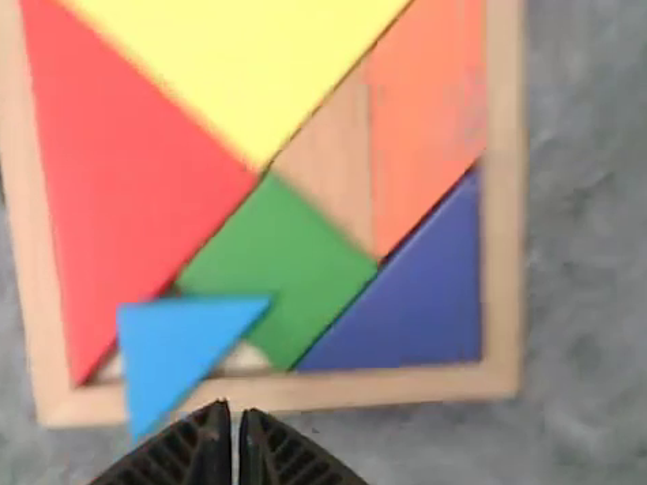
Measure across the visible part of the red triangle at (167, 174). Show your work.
Actual span ≈ 4.8 cm
Endpoints: (47, 191), (244, 164)
Span in the image = sqrt((244 - 47)^2 + (191 - 164)^2) = 199 px
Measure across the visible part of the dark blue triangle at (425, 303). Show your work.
Actual span ≈ 3.4 cm
Endpoints: (383, 267), (480, 350)
Span in the image = sqrt((480 - 383)^2 + (350 - 267)^2) = 128 px
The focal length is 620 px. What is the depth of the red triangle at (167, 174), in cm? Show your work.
Depth = focal length * actual span / span in the image = 620 * 4.8 / 199 = 15.0 cm
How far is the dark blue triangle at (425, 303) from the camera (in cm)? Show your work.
Depth = focal length * actual span / span in the image = 620 * 3.4 / 128 = 16.5 cm
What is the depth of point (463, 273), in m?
0.160
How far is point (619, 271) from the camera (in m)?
0.167
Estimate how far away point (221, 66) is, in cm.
14.8
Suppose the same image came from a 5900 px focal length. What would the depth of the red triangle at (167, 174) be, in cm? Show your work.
Depth = focal length * actual span / span in the image = 5900 * 4.8 / 199 = 142.3 cm
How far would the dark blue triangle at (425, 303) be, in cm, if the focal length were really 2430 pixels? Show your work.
Depth = focal length * actual span / span in the image = 2430 * 3.4 / 128 = 64.5 cm
